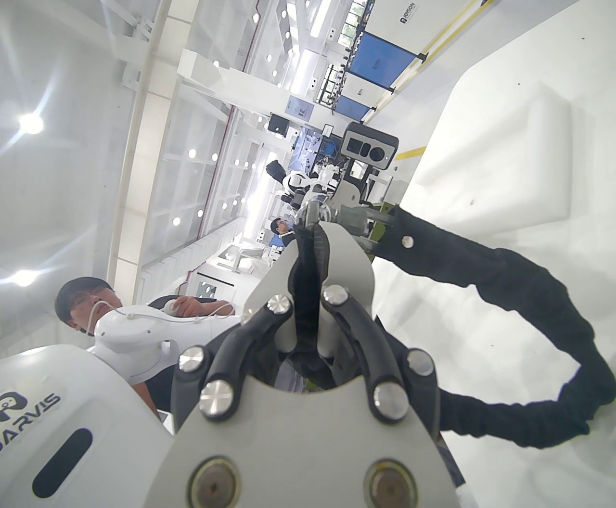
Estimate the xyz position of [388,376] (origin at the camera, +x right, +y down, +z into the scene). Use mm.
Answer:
(22, 36, 61)

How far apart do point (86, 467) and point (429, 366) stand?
13.83 inches

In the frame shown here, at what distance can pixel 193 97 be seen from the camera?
4.60m

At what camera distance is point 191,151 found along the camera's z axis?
16.497 feet

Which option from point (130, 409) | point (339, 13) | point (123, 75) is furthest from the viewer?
point (339, 13)

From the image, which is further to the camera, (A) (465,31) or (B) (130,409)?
(A) (465,31)

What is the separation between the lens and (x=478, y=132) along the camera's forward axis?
0.34 m

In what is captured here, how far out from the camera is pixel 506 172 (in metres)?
0.31

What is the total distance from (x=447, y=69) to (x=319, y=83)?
159.26 inches

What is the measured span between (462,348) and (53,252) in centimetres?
509.1

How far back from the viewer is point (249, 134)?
591.3 cm

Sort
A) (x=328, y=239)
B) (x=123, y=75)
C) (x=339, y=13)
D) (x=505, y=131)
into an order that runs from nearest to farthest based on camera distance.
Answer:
(x=328, y=239) < (x=505, y=131) < (x=123, y=75) < (x=339, y=13)

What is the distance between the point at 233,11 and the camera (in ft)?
14.32

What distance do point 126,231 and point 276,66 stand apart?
17.625 ft

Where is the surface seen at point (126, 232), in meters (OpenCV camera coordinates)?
(-3.388, -0.242, 4.212)

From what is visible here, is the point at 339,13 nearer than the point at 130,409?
No

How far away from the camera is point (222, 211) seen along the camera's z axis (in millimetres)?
6257

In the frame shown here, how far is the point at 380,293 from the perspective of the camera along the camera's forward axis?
1.822 ft

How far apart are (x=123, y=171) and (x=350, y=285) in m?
5.06

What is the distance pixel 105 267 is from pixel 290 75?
6291 mm

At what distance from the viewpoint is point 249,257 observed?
19.595 feet

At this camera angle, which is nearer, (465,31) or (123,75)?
(465,31)

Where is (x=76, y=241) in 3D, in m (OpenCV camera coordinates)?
(-3.835, -0.063, 3.628)
